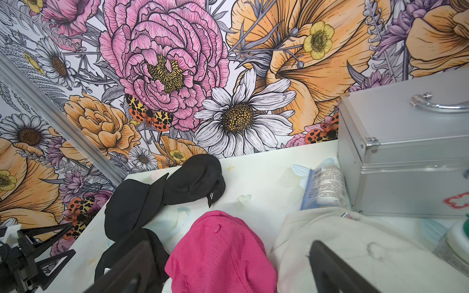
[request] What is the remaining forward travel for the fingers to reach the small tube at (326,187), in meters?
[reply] 0.21 meters from the fingertips.
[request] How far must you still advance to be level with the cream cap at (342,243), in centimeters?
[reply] Looks like 6 centimeters.
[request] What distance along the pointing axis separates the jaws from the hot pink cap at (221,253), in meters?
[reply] Close to 0.10 meters.
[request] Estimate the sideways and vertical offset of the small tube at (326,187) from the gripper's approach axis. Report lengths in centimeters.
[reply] The alignment correction needed for the small tube at (326,187) in the gripper frame is 20 centimeters to the right and 12 centimeters down.
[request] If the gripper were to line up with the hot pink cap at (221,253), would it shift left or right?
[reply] Looks like left.
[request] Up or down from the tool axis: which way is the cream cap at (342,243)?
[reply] For pointing at the cream cap at (342,243), the required vertical shift in the end effector's frame is down.
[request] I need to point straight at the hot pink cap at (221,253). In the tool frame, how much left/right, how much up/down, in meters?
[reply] It's 0.02 meters to the left and 0.16 meters down.
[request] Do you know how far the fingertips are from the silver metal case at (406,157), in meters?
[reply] 0.27 meters in a straight line.
